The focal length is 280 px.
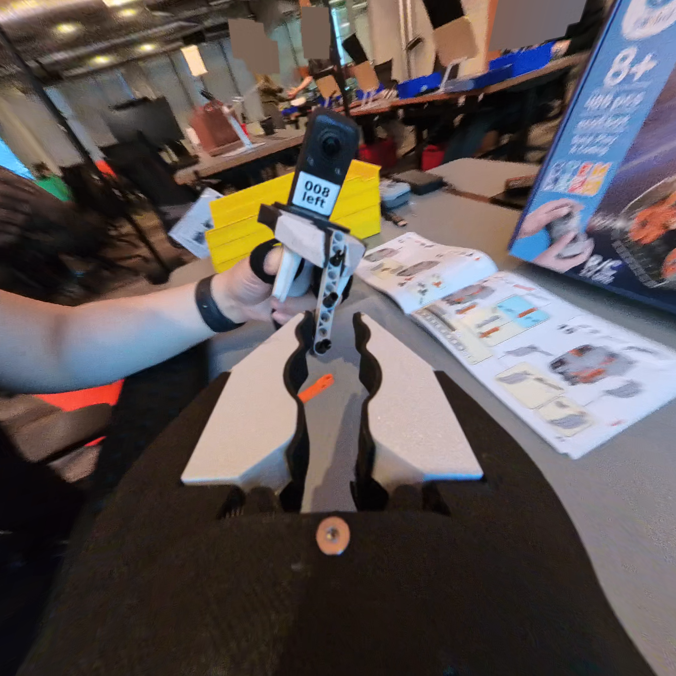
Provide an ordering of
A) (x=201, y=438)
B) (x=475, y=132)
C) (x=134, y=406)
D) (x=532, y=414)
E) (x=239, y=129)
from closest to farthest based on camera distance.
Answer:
(x=201, y=438) < (x=532, y=414) < (x=134, y=406) < (x=239, y=129) < (x=475, y=132)

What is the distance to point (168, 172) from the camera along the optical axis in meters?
1.61

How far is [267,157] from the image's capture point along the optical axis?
1.48 meters

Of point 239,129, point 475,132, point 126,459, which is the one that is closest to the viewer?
point 126,459

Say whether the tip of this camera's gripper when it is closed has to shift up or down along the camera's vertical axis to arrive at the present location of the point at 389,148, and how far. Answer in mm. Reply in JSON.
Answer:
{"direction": "up", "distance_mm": 2315}

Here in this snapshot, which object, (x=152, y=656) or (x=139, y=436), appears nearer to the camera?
(x=152, y=656)

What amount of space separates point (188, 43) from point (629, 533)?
7572 millimetres

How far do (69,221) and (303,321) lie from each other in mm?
3489

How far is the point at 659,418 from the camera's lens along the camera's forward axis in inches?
7.09

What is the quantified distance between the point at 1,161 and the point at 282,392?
7347 mm

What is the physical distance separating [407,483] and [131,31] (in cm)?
725.4

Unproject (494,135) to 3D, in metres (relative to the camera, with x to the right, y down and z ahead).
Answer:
(1.390, -1.797, 2.519)

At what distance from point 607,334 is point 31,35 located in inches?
281.34

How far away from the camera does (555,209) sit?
272 mm

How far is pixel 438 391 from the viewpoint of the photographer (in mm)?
86

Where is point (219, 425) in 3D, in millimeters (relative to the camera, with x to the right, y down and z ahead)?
(-32, 23, 75)

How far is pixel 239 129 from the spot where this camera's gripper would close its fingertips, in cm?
178.5

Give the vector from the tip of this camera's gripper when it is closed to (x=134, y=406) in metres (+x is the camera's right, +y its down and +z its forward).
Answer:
(-0.202, 0.082, 0.130)

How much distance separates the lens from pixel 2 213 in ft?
7.16

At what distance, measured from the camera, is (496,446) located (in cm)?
7.0

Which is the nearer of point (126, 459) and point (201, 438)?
point (201, 438)

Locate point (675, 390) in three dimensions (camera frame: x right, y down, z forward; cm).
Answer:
(22.5, 3.5, 18.9)

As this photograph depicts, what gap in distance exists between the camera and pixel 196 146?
122.03 inches

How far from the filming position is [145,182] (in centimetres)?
171.7

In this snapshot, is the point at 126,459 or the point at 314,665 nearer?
the point at 314,665

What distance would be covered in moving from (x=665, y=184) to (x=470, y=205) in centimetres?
30.9

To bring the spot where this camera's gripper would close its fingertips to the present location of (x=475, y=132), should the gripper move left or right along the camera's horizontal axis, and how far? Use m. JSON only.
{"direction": "right", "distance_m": 1.002}
